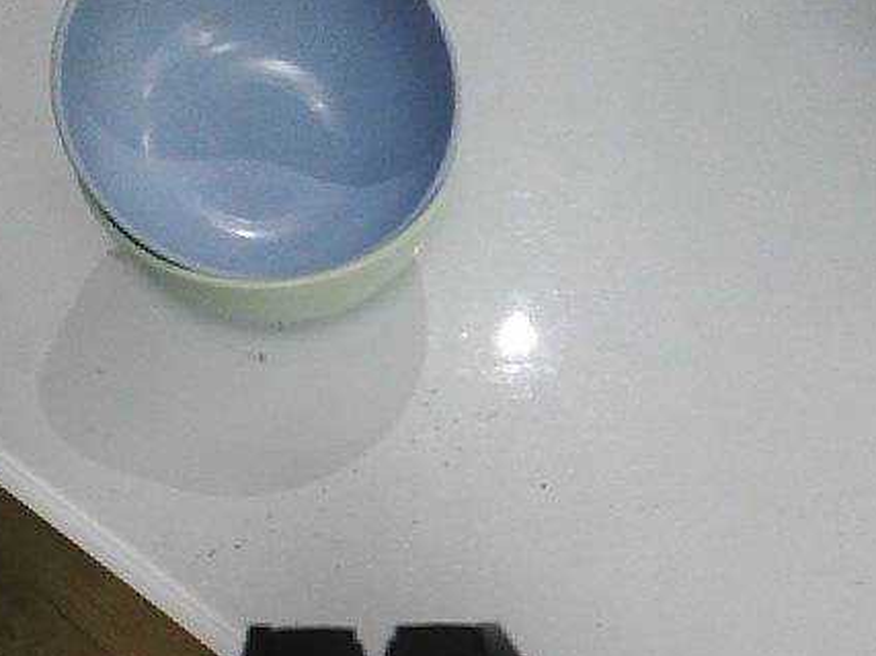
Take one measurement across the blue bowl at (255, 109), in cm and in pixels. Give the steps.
Actual size ≈ 13.1 cm
Edge pixels: (58, 120), (454, 120)
Size in the image = 454 - 58 = 396 px
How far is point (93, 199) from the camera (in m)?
0.329
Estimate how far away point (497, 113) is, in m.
0.432
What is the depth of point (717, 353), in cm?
37.6
